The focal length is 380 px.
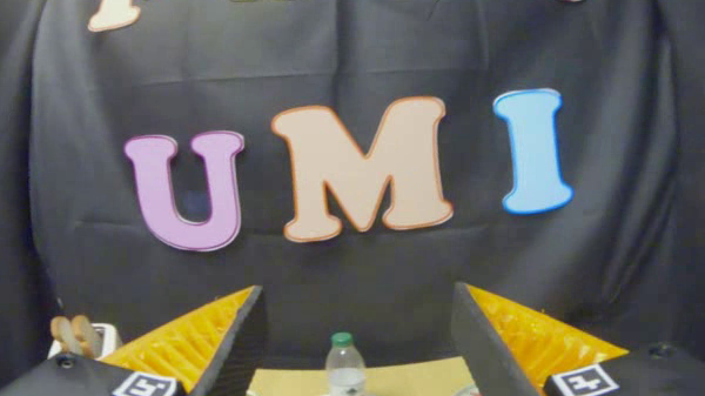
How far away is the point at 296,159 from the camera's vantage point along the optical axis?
2.584 feet

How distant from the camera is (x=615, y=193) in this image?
73.4 cm

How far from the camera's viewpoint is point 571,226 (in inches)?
30.24

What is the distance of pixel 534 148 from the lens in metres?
0.773

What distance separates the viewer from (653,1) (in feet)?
2.176

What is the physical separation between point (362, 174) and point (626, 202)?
62.3 cm

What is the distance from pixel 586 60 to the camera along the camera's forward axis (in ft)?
2.467

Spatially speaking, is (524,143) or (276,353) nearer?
(524,143)

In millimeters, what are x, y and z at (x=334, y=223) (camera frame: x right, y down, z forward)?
(-38, 63, 801)

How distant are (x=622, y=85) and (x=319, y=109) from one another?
2.366 ft

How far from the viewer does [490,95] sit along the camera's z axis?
0.778 metres

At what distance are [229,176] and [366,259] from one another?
1.148 ft

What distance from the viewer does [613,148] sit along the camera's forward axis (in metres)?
0.732

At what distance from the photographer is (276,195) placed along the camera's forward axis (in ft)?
2.619

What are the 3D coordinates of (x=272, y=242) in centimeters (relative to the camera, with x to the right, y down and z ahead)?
(-17.1, 11.2, 80.9)

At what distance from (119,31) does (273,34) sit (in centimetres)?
42.9

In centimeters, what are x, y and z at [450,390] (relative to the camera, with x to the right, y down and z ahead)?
(17.8, 43.2, 63.6)

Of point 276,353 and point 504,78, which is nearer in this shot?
point 504,78

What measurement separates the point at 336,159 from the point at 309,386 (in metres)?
0.547

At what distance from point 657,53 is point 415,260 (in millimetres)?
849
